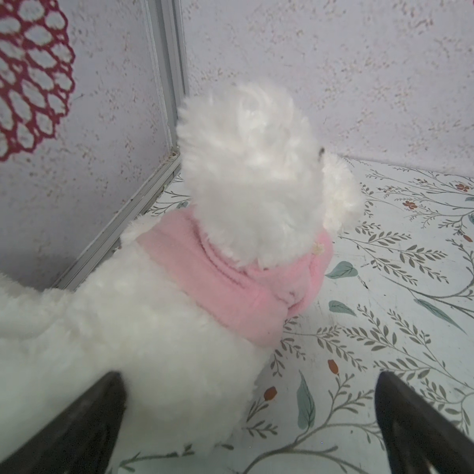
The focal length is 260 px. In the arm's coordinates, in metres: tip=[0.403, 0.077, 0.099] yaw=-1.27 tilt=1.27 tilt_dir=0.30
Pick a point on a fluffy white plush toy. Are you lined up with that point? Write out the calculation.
Fluffy white plush toy: pixel (133, 316)
Spot straight below the gripper: (253, 441)
Offset right in the image: about -0.044 m
Offset up in the image: about 0.017 m
Image right, in the arm's axes = (cos(yaw), sin(yaw)) = (cos(-1.27), sin(-1.27)) = (0.296, -0.955)
Image up, in the arm's axes = (-sin(yaw), cos(yaw)) = (0.955, 0.296)
Move = offset right * image right + offset up * image up = -0.044 * (0.296, -0.955) + 0.017 * (0.955, 0.296) = (0.003, 0.047) m
New position = tip + move = (0.403, 0.077) + (0.003, 0.047) = (0.406, 0.124) m
Distance to move = sqrt(0.003^2 + 0.047^2) = 0.047 m
Lined up (within 0.02 m)? 0.047 >= 0.02, so no
